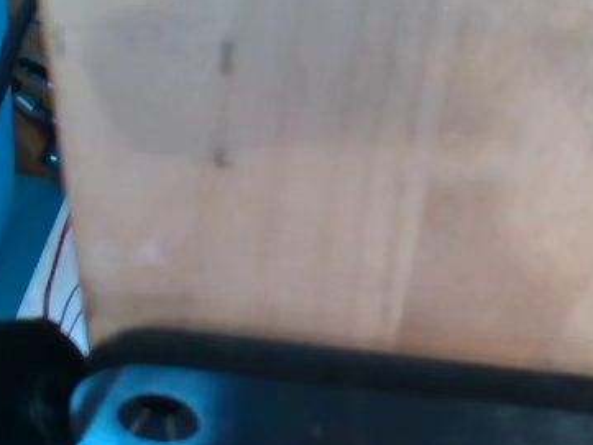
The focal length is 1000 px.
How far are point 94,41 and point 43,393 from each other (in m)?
0.07

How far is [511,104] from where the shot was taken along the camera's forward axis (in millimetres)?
109

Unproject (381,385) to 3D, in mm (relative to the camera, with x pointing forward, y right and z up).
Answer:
(139, 12, -23)

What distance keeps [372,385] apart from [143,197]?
1.64 inches

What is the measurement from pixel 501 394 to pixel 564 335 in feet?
0.04

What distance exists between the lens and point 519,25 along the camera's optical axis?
0.10 m

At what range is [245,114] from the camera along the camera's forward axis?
11.3 centimetres

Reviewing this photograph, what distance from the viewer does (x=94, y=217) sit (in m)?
0.13

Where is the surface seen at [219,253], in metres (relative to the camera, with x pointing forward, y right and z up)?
(0.129, -0.010, -0.004)

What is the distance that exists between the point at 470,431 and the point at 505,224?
0.119 feet

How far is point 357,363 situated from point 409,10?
0.06m

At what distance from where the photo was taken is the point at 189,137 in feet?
0.38

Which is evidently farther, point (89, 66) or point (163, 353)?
point (163, 353)

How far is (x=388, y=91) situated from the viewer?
0.11m

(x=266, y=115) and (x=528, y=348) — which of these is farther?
(x=528, y=348)

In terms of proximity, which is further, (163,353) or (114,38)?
(163,353)

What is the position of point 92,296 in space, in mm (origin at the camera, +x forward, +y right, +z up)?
(137, -28, -10)

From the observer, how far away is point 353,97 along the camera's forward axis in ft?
0.36

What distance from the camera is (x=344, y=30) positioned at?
0.10m

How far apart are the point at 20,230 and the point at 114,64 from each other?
102.8cm

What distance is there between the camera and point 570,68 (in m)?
0.10
